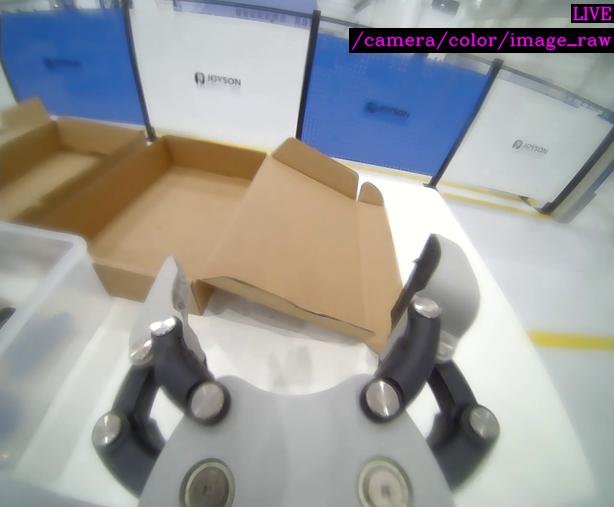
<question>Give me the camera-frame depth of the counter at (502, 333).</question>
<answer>32 cm</answer>
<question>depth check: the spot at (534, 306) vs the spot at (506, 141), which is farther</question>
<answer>The spot at (506, 141)</answer>
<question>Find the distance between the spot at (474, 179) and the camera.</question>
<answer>255 cm</answer>
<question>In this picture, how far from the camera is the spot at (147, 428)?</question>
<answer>7 cm</answer>
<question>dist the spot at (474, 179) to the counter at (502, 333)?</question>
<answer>291 cm</answer>
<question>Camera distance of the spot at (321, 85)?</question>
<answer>195 cm</answer>
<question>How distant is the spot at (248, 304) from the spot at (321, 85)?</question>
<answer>220 cm</answer>
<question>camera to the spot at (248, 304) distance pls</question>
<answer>30 cm</answer>
